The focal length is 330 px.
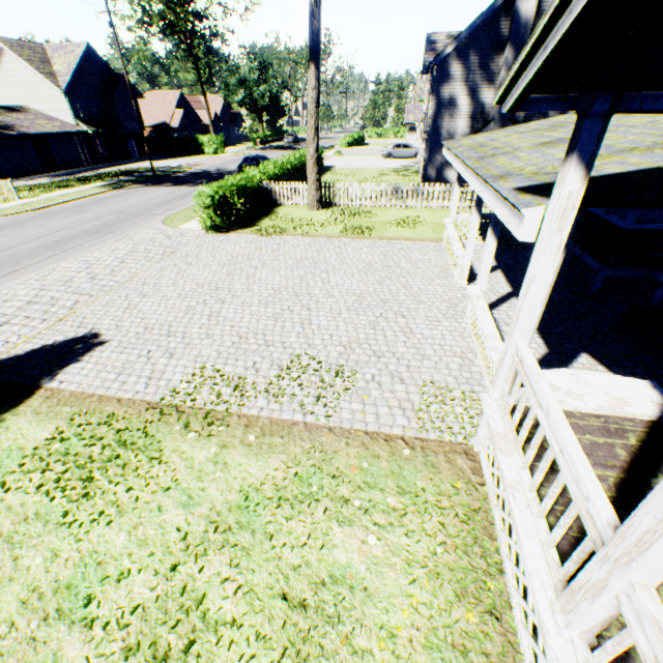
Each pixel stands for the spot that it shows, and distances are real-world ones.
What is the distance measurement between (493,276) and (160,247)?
12.5 meters

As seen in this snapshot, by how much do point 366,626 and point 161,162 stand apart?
4817cm

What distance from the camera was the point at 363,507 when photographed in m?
4.42

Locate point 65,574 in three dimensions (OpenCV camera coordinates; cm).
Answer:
(-307, 281, 383)

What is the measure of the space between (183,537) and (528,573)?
12.3ft

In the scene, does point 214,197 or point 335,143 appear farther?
point 335,143

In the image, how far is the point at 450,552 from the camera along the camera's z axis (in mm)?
3945

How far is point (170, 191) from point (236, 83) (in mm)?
48373

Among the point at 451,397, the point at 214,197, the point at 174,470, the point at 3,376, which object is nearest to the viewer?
the point at 174,470

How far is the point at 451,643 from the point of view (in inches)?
129

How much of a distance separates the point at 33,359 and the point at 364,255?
9.86 metres

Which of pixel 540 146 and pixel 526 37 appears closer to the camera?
pixel 540 146

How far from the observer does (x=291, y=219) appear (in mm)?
16562

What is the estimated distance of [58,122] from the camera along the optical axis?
34.1 m

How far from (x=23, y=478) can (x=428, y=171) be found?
2465 cm

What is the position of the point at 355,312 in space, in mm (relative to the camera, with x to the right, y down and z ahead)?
(644, -507, 8773)

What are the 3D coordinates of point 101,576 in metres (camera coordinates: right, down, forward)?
(-2.65, 2.81, 3.80)

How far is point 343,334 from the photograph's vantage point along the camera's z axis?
312 inches

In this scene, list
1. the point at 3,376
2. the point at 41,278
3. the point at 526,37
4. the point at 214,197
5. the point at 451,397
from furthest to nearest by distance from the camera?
1. the point at 526,37
2. the point at 214,197
3. the point at 41,278
4. the point at 3,376
5. the point at 451,397

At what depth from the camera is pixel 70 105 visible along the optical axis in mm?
34469

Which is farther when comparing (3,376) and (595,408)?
(3,376)

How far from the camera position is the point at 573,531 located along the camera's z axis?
317 cm

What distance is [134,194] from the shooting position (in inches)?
911
